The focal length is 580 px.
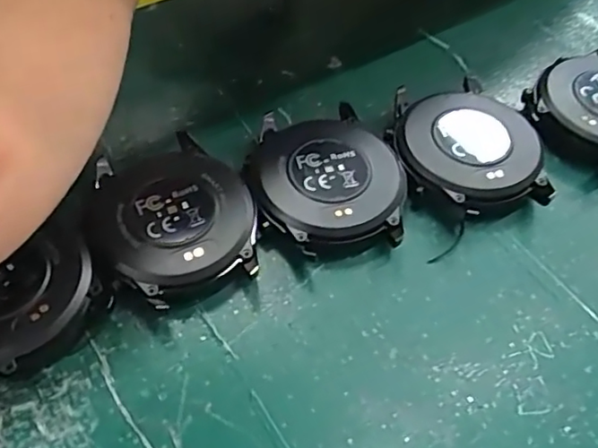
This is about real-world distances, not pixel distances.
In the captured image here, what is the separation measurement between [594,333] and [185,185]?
11.6 cm

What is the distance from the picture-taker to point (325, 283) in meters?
0.160

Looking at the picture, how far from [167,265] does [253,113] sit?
0.068m

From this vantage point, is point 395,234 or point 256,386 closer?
point 256,386

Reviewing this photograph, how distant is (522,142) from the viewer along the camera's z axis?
0.181 meters

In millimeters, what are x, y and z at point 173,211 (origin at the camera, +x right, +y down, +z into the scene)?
(-34, -4, 157)

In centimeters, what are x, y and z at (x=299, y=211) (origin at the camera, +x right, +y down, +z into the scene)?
(0.0, -0.4, 16.1)

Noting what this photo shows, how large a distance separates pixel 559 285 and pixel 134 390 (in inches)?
4.56

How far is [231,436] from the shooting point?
0.134 metres

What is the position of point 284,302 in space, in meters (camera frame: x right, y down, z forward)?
(-0.004, 0.021, 0.156)

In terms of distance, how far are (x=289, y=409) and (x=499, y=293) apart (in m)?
0.066

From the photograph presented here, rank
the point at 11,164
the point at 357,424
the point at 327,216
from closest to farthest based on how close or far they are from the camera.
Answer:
the point at 11,164
the point at 357,424
the point at 327,216

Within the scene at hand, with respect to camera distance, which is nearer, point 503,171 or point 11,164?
point 11,164

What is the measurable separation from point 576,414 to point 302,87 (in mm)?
131

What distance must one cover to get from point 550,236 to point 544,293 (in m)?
0.021

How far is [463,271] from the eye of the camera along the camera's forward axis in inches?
6.46

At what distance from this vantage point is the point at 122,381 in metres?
0.140

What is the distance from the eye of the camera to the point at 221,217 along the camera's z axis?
0.156m

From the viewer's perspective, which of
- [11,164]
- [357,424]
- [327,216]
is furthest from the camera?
[327,216]

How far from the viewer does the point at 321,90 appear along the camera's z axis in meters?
0.204

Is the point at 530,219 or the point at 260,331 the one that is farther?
the point at 530,219

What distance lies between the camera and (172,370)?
0.143 meters

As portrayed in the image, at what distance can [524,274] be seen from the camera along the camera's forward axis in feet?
0.538
